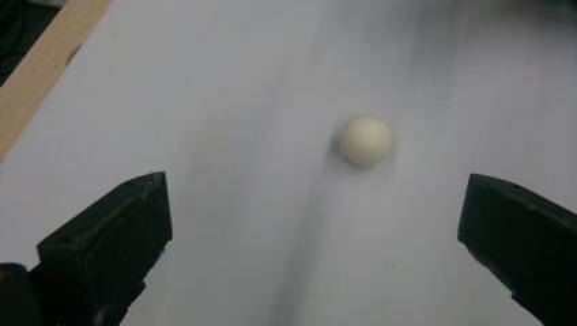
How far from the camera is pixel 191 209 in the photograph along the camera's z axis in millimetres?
253

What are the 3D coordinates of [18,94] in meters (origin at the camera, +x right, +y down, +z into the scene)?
(-0.326, -0.083, 0.354)

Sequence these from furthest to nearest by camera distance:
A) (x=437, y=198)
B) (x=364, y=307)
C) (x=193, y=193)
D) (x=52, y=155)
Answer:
(x=52, y=155), (x=193, y=193), (x=437, y=198), (x=364, y=307)

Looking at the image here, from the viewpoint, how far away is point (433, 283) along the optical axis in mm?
213

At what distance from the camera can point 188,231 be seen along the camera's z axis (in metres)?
0.25

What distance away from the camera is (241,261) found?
23.3 centimetres

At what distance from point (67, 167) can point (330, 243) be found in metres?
0.26

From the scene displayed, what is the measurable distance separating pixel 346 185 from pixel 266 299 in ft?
0.36

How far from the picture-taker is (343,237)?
0.760 ft

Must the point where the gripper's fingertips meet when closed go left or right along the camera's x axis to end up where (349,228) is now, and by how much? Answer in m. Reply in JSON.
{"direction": "right", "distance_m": 0.038}

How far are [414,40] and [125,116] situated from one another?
0.992ft

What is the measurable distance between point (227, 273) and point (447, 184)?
189mm

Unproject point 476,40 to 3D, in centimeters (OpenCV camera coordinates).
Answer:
(18.5, -12.1, 28.8)

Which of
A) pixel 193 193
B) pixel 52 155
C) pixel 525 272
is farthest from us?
pixel 52 155

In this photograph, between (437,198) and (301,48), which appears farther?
(301,48)

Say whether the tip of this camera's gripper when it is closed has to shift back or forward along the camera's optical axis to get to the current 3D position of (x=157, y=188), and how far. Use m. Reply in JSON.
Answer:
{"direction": "back", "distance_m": 0.035}

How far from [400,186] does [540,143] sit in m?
0.12

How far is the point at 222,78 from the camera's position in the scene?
30.5 cm

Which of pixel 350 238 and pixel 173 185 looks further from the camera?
pixel 173 185

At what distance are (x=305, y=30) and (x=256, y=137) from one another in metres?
0.14

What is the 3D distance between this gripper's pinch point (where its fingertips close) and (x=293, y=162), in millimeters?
147

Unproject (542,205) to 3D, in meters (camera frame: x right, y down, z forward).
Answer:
(0.058, 0.010, 0.067)

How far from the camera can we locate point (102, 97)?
12.31 inches

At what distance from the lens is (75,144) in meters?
0.29

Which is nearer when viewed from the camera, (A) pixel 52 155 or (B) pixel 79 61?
(A) pixel 52 155

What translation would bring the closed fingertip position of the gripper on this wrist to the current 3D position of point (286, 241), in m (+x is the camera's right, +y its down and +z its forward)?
(-0.011, 0.055, 0.122)

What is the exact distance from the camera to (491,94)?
0.26 m
